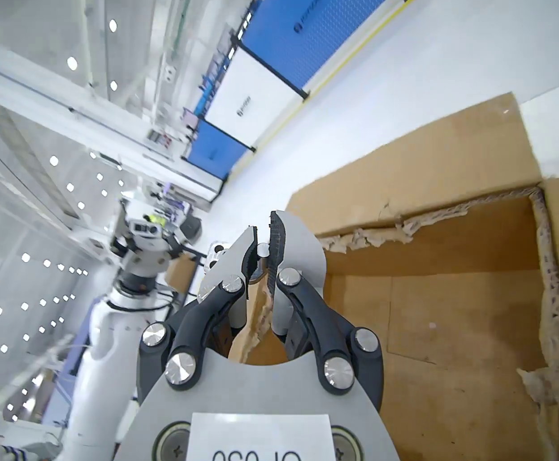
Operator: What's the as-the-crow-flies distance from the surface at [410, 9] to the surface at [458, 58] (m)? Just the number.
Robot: 1.018
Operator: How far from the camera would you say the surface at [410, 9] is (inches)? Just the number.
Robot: 62.6
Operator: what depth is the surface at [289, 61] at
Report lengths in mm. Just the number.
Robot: 2483
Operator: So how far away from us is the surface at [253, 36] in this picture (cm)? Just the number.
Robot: 226.4
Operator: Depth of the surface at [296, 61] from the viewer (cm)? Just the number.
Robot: 247.5
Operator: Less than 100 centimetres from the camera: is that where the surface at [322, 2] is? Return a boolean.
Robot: False
